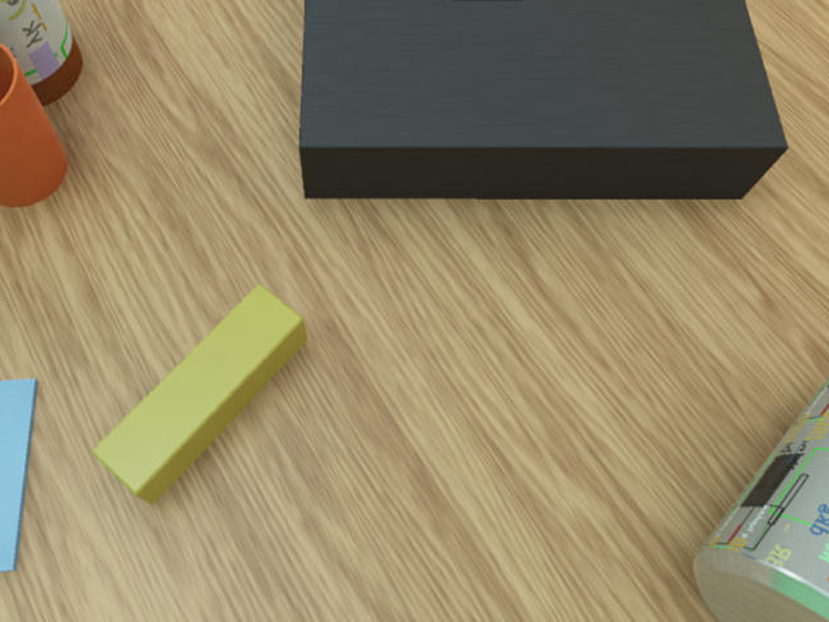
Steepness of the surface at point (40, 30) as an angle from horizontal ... 90°
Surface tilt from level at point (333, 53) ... 0°
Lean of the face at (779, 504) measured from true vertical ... 27°
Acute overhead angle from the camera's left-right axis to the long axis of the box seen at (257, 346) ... 52°
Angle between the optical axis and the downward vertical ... 24°
